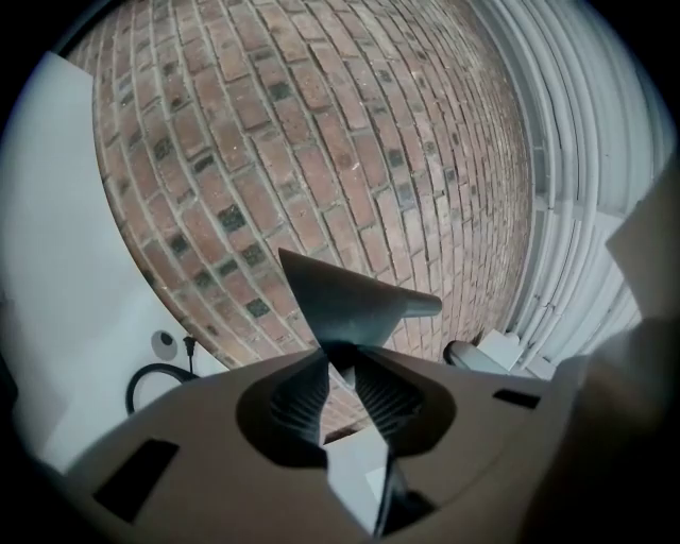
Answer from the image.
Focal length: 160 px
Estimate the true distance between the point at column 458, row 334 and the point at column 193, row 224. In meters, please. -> 1.118
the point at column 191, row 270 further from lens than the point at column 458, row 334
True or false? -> false
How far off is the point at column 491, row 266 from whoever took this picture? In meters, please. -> 0.612
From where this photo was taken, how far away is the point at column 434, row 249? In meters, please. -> 0.425
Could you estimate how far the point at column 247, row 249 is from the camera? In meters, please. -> 0.267
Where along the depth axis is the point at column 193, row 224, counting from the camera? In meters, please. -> 0.217
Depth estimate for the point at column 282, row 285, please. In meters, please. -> 0.315
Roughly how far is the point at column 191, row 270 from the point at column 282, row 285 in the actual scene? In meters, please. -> 0.181
